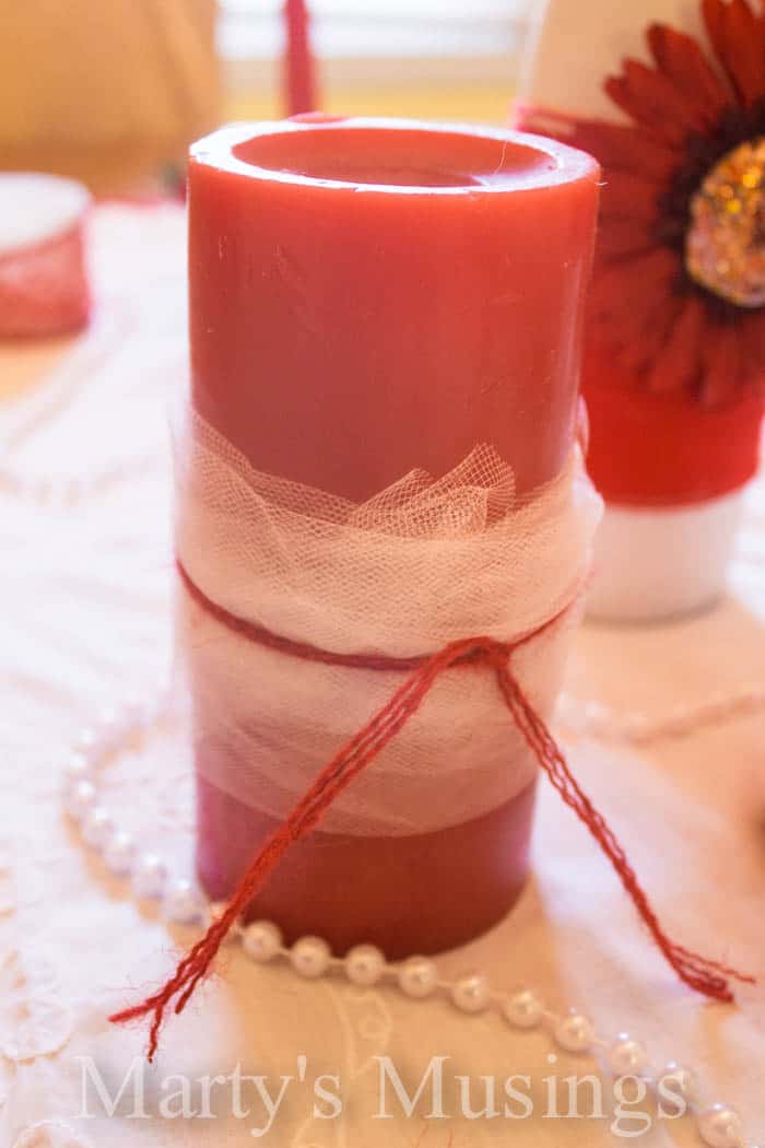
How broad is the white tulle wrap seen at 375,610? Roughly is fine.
The true width of the white tulle wrap seen at 375,610 is 77 mm.
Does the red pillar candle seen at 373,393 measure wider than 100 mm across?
No
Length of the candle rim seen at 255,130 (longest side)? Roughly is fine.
Tip to tip, the candle rim seen at 255,130 measures about 77 mm.
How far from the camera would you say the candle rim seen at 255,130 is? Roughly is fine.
From the lens, the candle rim seen at 255,130 is about 356 mm away.
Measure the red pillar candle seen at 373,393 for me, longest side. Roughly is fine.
The physical length of the red pillar candle seen at 373,393 comes to roughly 152 mm.
